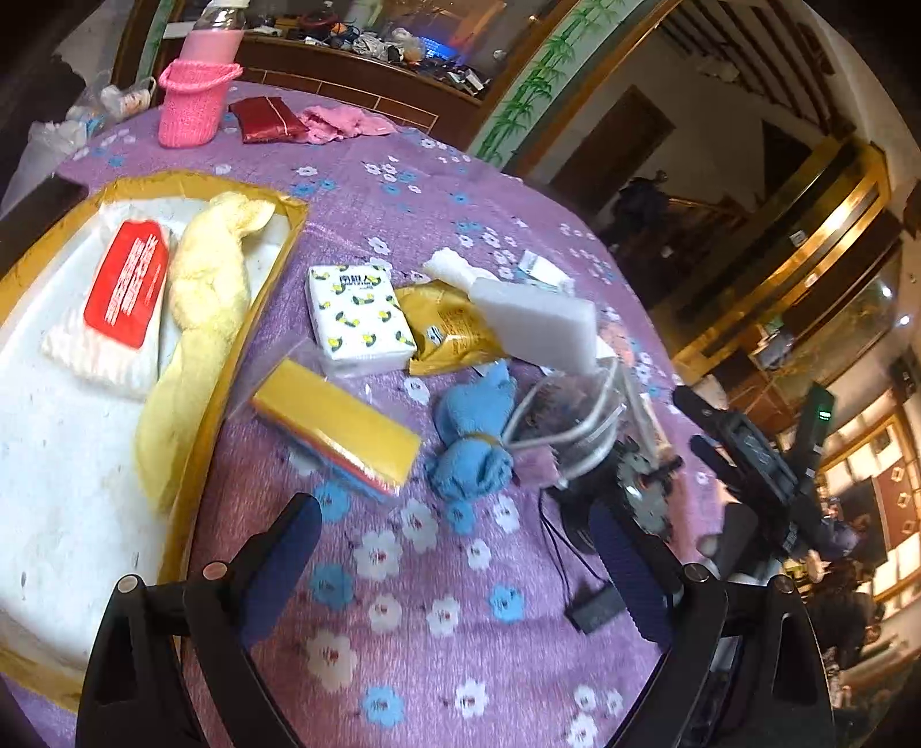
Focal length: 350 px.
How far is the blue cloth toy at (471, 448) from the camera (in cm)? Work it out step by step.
Actual size ≈ 6.6 cm
Endpoints: (469, 500), (474, 381)
Apparent size = √((474 − 469)² + (500 − 381)²) = 119 px
Depth = focal length × actual size / apparent size = 350 × 6.6 / 119 = 19.4 cm
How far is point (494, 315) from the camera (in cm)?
19.4
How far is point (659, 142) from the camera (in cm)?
294.0
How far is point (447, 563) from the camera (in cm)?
16.6
